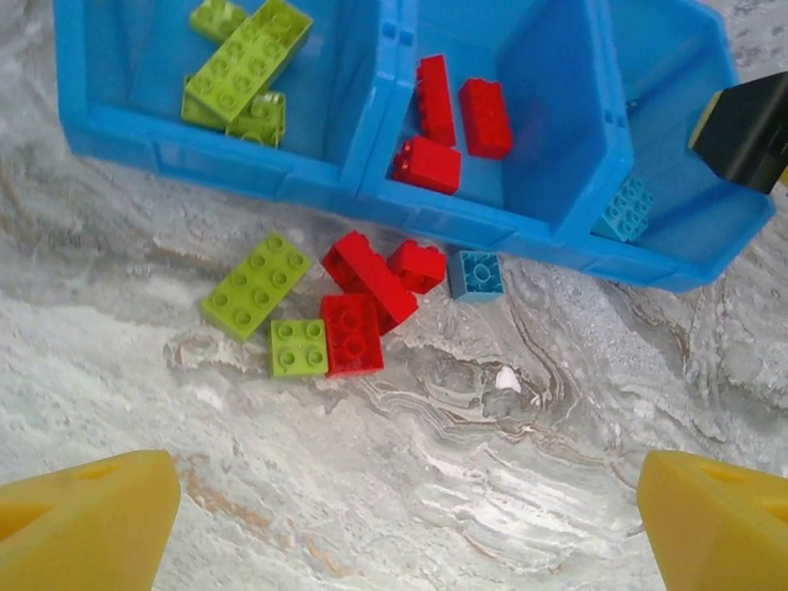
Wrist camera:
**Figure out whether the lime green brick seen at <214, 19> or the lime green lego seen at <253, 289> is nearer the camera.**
the lime green lego

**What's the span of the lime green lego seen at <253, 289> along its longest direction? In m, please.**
0.065 m

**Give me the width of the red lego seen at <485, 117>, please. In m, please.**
0.036 m

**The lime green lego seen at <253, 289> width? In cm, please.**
3.1 cm

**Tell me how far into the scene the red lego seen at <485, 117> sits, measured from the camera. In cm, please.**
39.4 cm

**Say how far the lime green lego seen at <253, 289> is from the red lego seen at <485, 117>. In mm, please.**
240 mm

